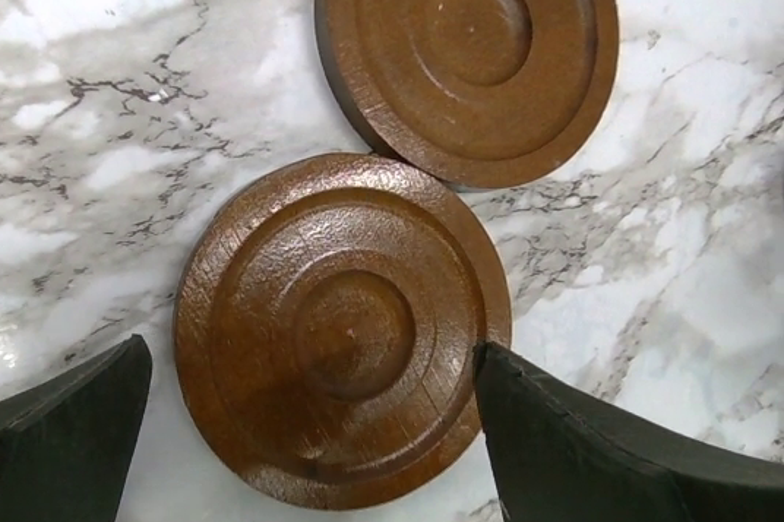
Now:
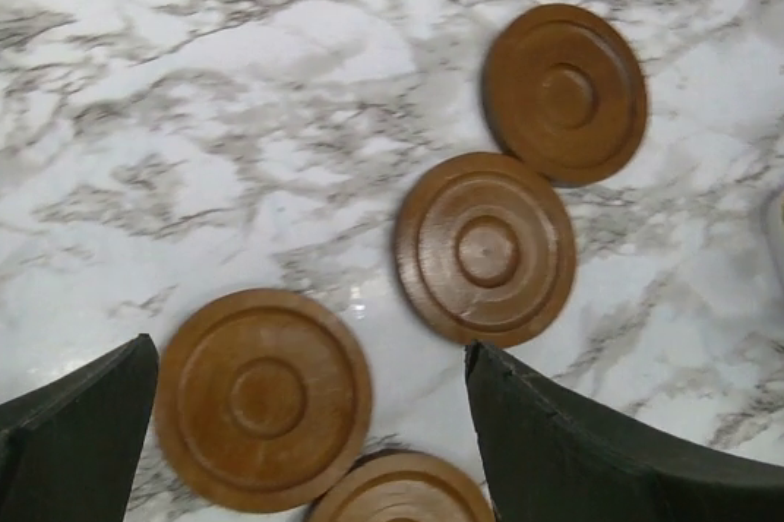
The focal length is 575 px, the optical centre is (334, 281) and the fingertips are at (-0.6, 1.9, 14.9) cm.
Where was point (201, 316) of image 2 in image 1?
out of view
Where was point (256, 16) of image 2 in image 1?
out of view
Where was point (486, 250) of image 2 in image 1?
[351, 334]
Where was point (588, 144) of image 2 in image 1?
[520, 110]
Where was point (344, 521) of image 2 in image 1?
out of view
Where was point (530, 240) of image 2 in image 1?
[427, 298]
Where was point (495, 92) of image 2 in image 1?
[345, 31]
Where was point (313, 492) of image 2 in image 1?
out of view
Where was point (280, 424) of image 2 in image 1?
out of view
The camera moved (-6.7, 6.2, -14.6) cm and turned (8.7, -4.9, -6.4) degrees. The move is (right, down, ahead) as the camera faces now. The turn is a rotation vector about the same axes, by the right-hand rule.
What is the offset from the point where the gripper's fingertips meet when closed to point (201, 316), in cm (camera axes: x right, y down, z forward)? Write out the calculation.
Match in image 1: out of view, so can't triangulate
Depth by eye ≈ 27.9 cm
Right of the camera = (x - centre x) × depth / focal length = (201 - 334) × 27.9 / 575 = -6.5 cm
Down from the camera = (y - centre y) × depth / focal length = (316 - 281) × 27.9 / 575 = 1.7 cm
Offset = (right, down, depth) - fingertips = (-6.5, 1.7, 27.9) - (-0.6, 1.9, 14.9) = (-5.9, -0.2, 13.0) cm
Would the fingertips close on that exact spot? no
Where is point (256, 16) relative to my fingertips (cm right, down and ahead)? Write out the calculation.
Match in image 1: out of view, so can't triangulate
Depth by eye ≈ 30.7 cm
Right of the camera ≈ -4.2 cm
Down from the camera ≈ -14.3 cm
Offset = (right, down, depth) - fingertips = (-4.2, -14.3, 30.7) - (-0.6, 1.9, 14.9) = (-3.6, -16.2, 15.8) cm
Would the fingertips close on that exact spot? no
